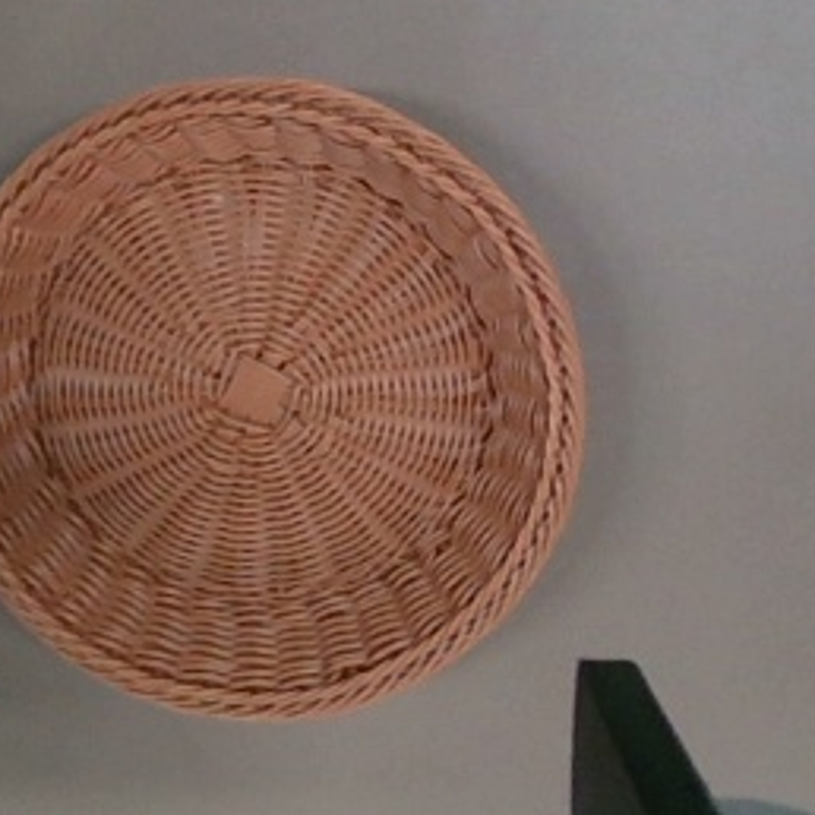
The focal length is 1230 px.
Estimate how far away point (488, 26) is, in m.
0.557
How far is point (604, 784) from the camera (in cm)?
13.0
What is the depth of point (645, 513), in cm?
59.4
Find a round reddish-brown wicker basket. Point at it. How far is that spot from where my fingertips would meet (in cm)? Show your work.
Where the fingertips would meet: at (224, 677), depth: about 16.3 cm
Round reddish-brown wicker basket: at (254, 371), depth: about 57.9 cm
Ahead = object depth - fingertip depth = 57.9 - 16.3 = 41.6 cm
Right of the fingertips: about -1.7 cm
Down from the fingertips: about -1.2 cm
Straight-line distance = sqrt(ahead^2 + right^2 + down^2) = sqrt(41.6^2 + (-1.7)^2 + (-1.2)^2) = 41.7 cm
